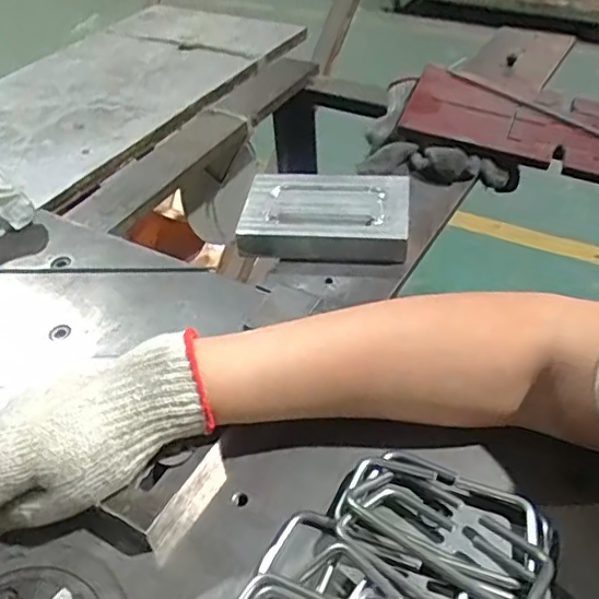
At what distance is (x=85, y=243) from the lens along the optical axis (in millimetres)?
547

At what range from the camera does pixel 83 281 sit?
0.509 meters

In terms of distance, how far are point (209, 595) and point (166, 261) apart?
0.283 m

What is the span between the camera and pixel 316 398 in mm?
351

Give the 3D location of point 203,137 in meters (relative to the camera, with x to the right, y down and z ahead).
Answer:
(-0.115, -0.196, 0.729)

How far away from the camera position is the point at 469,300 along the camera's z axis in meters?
0.364

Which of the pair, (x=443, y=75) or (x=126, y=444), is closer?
(x=126, y=444)

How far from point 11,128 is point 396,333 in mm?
614

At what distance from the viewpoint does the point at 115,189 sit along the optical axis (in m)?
0.634

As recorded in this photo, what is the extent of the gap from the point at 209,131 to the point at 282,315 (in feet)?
1.270

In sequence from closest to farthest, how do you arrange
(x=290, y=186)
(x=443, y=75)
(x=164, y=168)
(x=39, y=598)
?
1. (x=39, y=598)
2. (x=290, y=186)
3. (x=164, y=168)
4. (x=443, y=75)

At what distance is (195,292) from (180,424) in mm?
177

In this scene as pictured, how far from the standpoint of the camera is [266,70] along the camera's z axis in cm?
92.4

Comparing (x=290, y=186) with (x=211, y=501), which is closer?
(x=211, y=501)

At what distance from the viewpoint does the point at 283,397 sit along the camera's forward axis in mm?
347

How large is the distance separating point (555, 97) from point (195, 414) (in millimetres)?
590

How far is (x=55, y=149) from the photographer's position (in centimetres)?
71.1

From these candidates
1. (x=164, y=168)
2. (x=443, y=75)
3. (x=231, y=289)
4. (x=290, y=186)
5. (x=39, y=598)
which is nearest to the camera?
(x=39, y=598)

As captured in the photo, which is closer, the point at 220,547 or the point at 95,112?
the point at 220,547

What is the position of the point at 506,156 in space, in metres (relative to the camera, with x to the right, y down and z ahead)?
(0.208, -0.143, 0.606)

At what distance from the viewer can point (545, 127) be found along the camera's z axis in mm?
656

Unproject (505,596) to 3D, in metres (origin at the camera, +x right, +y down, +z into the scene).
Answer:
(0.102, 0.147, 0.299)

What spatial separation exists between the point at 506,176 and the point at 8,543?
518 millimetres
